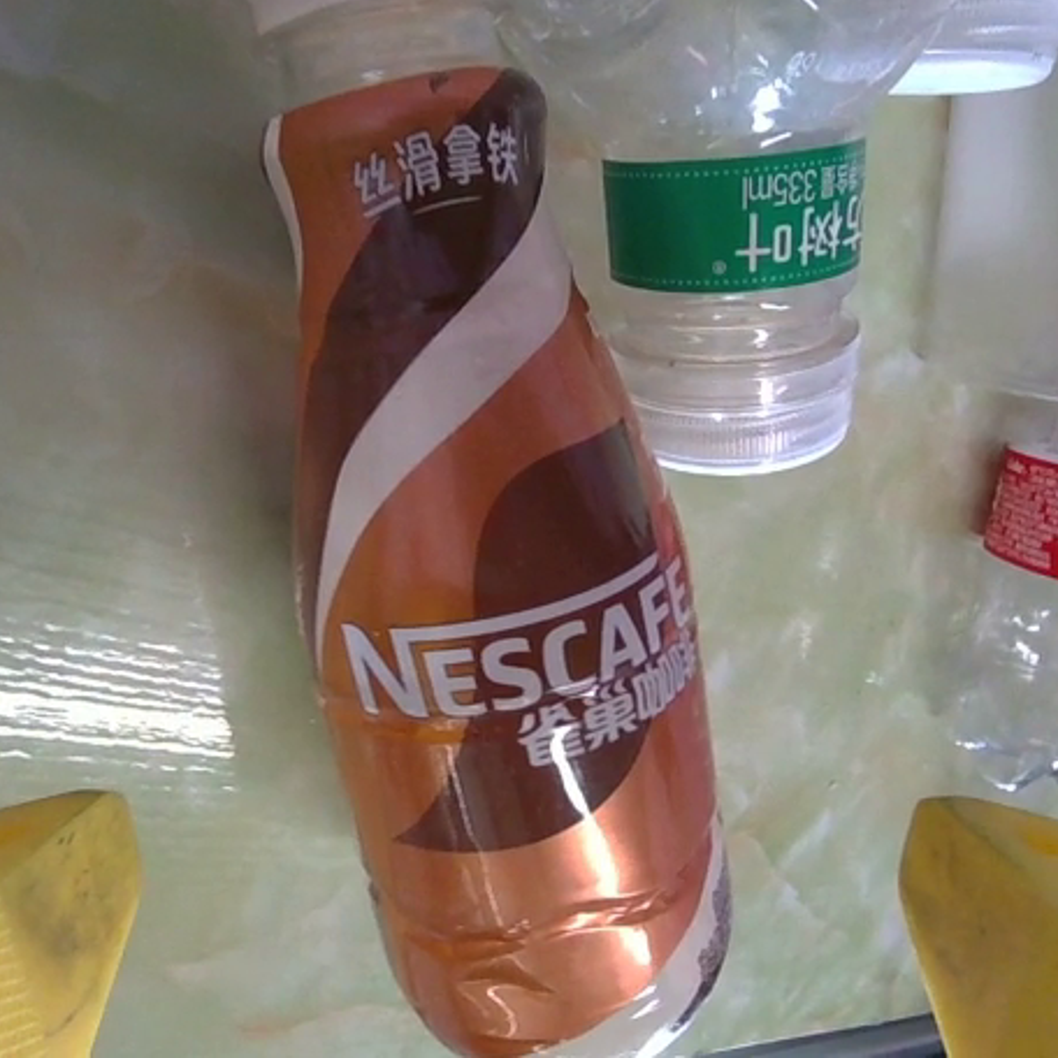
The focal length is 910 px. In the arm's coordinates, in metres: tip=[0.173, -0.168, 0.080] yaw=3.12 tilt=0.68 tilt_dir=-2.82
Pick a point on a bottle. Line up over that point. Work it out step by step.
Bottle: pixel (499, 629)
Spot straight below the gripper: (417, 705)
Error right in the picture ~ 0.009 m
Error up in the picture ~ 0.009 m
Picture right, in the arm's axes = (cos(yaw), sin(yaw)) = (cos(3.12), sin(3.12)) = (-1.000, 0.022)
Picture up, in the arm's axes = (-sin(yaw), cos(yaw)) = (-0.022, -1.000)
Move = error right * picture right + error up * picture up = 0.009 * (-1.000, 0.022) + 0.009 * (-0.022, -1.000) = (-0.009, -0.009) m
New position = tip + move = (0.173, -0.168) + (-0.009, -0.009) = (0.164, -0.177) m
Distance to move = sqrt((-0.009)**2 + (-0.009)**2) = 0.013 m
Lined up before moving (within 0.02 m)? 0.013 < 0.02, so yes
